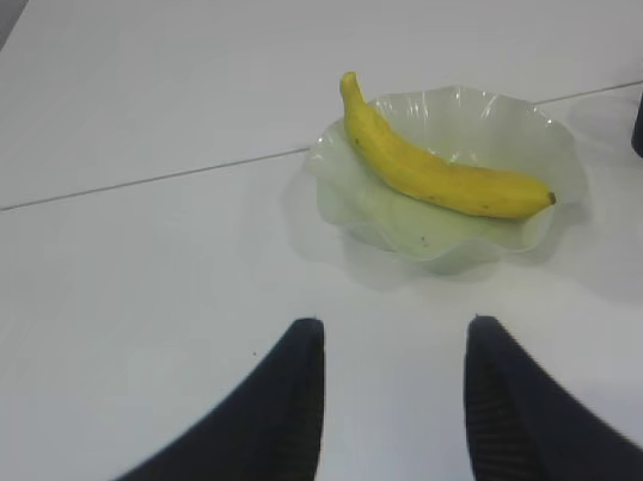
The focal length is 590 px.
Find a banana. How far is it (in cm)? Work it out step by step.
Position in the image: (476, 191)
Edge pixels: (344, 114), (521, 216)
Size in the image = sqrt((521 - 344)**2 + (216 - 114)**2) = 204 px
Physical size ~ 17.3 cm
Distance = focal length * physical size / size in the image = 590 * 17.3 / 204 = 50.0 cm
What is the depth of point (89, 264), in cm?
48.5
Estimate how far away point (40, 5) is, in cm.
92.6
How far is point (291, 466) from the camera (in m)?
0.09
